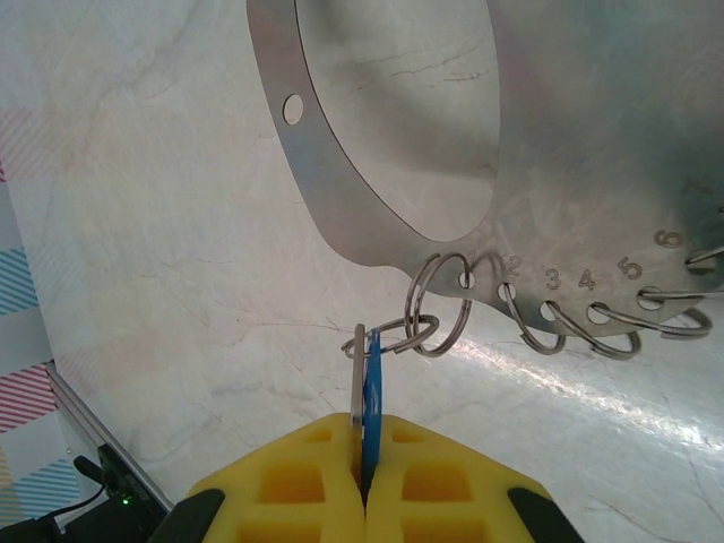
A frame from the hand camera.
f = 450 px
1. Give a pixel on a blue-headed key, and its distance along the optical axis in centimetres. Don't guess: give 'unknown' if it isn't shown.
(373, 389), 7.3cm
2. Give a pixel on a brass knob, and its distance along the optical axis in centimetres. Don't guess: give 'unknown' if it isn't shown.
unknown
